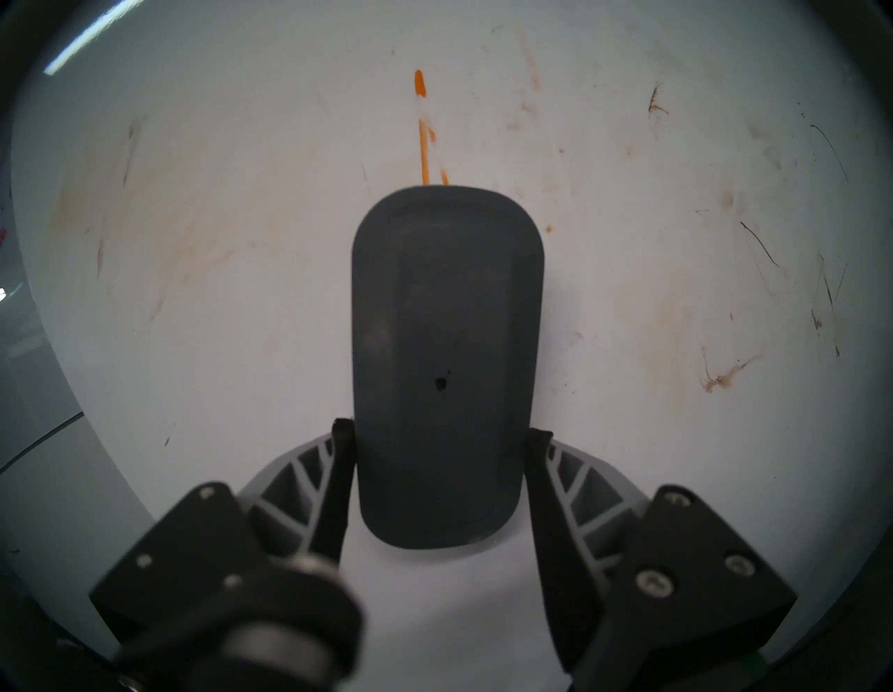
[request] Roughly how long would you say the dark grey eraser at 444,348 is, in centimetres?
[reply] Approximately 12.0 cm.
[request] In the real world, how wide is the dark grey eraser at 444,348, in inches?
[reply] roughly 2.3 in
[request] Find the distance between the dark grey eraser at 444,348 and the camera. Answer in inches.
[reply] It's 3.9 in away.
